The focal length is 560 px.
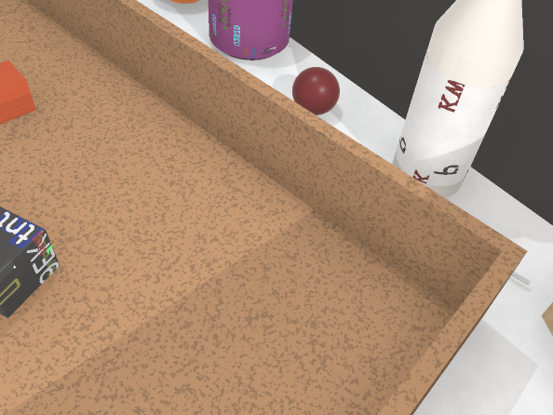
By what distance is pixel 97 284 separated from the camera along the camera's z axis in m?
0.352

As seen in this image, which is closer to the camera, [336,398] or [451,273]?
[336,398]

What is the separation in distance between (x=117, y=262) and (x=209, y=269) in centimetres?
5.8

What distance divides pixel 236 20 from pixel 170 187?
0.552 feet

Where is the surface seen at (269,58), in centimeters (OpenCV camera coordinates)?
(-0.7, -14.0, 51.8)

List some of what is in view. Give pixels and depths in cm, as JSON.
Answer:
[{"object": "ball", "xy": [316, 90], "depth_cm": 44.0}, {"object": "bottle", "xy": [466, 71], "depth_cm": 32.9}]

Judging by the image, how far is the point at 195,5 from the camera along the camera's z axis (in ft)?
1.860

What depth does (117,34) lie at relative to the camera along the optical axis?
457 millimetres

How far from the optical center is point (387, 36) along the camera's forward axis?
85.0cm

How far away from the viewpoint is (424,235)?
334 millimetres

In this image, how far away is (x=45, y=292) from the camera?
0.347 metres

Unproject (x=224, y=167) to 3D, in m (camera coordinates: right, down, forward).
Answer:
(-0.039, -0.030, 0.421)

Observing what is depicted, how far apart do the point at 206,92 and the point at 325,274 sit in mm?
160

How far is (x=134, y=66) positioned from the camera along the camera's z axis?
0.467 metres

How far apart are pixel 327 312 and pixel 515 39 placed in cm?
20.0

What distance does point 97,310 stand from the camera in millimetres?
341
